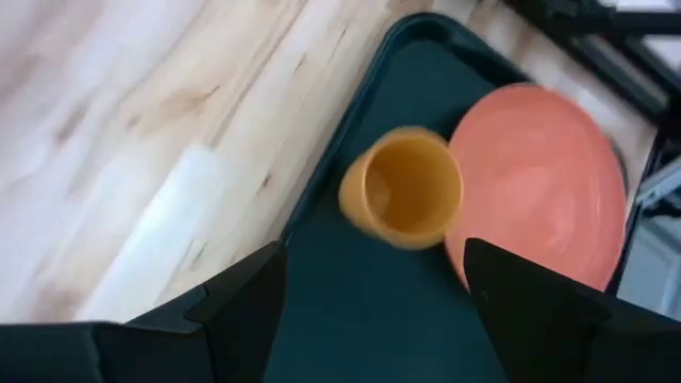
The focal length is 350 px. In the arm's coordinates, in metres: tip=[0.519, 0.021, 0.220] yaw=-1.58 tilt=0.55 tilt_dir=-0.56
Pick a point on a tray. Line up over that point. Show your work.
Tray: pixel (381, 325)
Spot straight below the gripper: (285, 241)
Offset right in the picture: about 0.093 m
Offset up in the picture: about -0.079 m
Picture right, in the arm's axes = (cos(yaw), sin(yaw)) = (cos(-1.58), sin(-1.58)) = (-0.009, -1.000)
Picture up, in the arm's axes = (-sin(yaw), cos(yaw)) = (1.000, -0.009)
Move = offset right * picture right + offset up * picture up = 0.093 * (-0.009, -1.000) + (-0.079) * (1.000, -0.009) = (-0.080, -0.092) m
New position = tip + move = (0.519, 0.021) + (-0.080, -0.092) = (0.439, -0.071) m
Length of the move = sqrt((-0.080)^2 + (-0.092)^2) = 0.122 m
Lined up to begin with (within 0.02 m)? 0.122 >= 0.02, so no
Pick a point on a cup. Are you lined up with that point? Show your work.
Cup: pixel (400, 195)
Spot straight below the gripper: (285, 241)
Offset right in the picture: about 0.103 m
Offset up in the picture: about 0.043 m
Picture right, in the arm's axes = (cos(yaw), sin(yaw)) = (cos(-1.58), sin(-1.58)) = (-0.009, -1.000)
Picture up, in the arm's axes = (-sin(yaw), cos(yaw)) = (1.000, -0.009)
Move = offset right * picture right + offset up * picture up = 0.103 * (-0.009, -1.000) + 0.043 * (1.000, -0.009) = (0.042, -0.103) m
New position = tip + move = (0.519, 0.021) + (0.042, -0.103) = (0.561, -0.082) m
Length of the move = sqrt(0.042^2 + (-0.103)^2) = 0.111 m
Lined up (within 0.02 m)? 0.111 >= 0.02, so no
